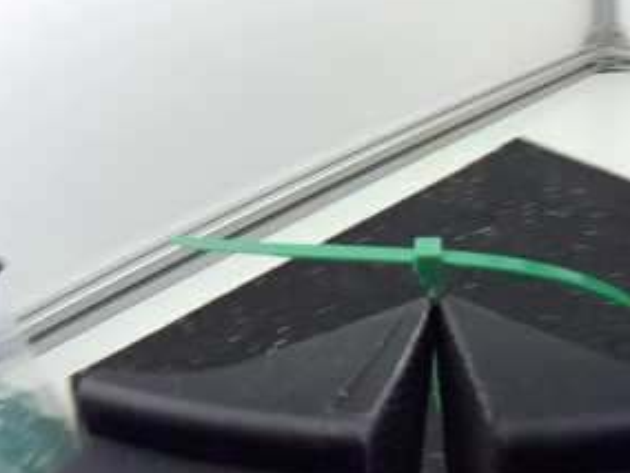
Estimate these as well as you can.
How far from the camera would you say pixel 187,12 is (millimeters)? 493mm
How far from the camera would you say pixel 178,38 is (millimeters)? 502mm
How far from the camera would you say pixel 194,414 is (millimeters)? 44mm
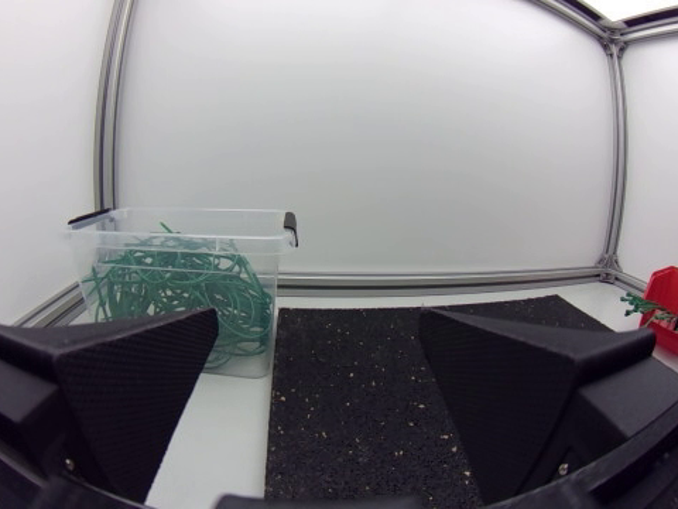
How far from the camera would you say pixel 293,184 is (millimeters)? 600mm
How far from the camera would you say the bin at 184,214 is (millimeters)? 439mm
How far from the camera would you say pixel 239,55 is (millimeters)? 514mm
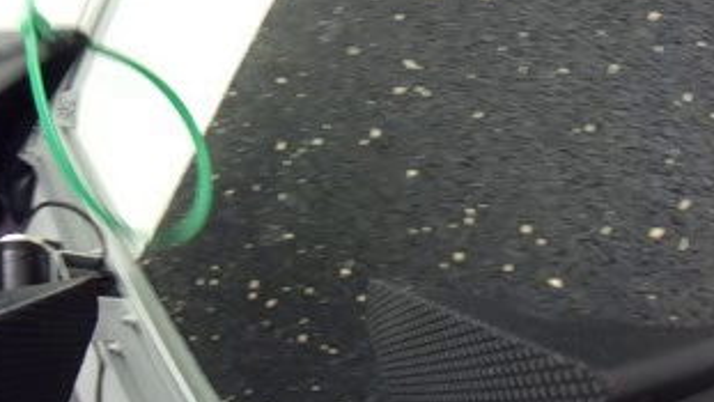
How far from the camera would you say pixel 205,74 is (millimeters)? 482mm
How far from the camera would you say pixel 111,354 is (millimeters)? 454mm
How far from the camera would you say pixel 317,171 is (millimeters)? 363mm
